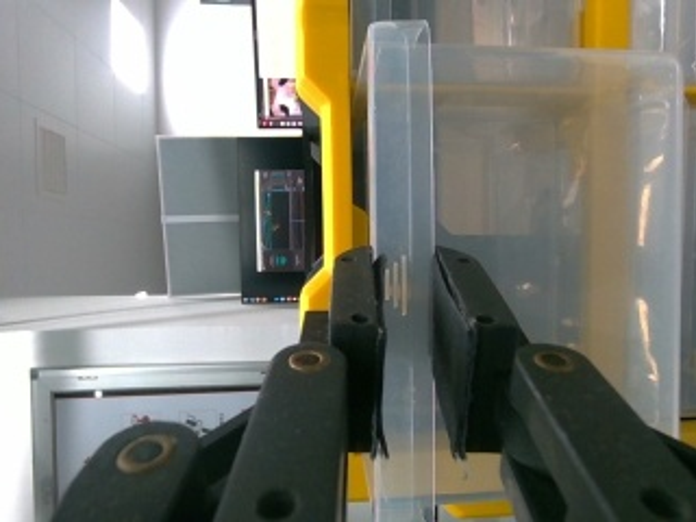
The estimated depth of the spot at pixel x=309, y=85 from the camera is 0.147 m.
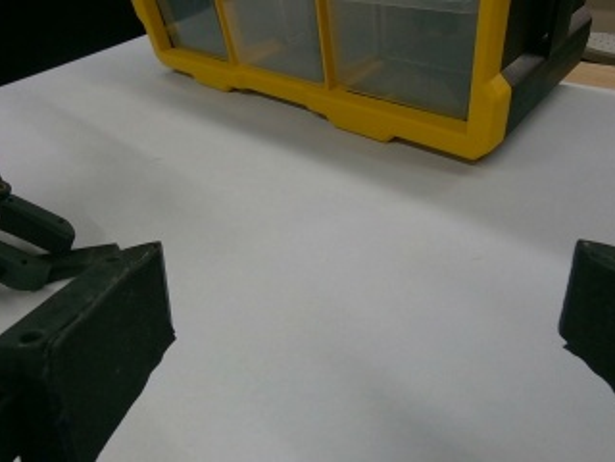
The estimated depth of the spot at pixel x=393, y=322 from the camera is 0.183 m.
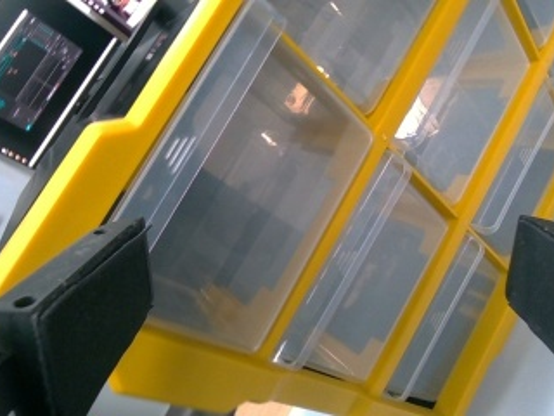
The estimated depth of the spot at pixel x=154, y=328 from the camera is 0.137 m.
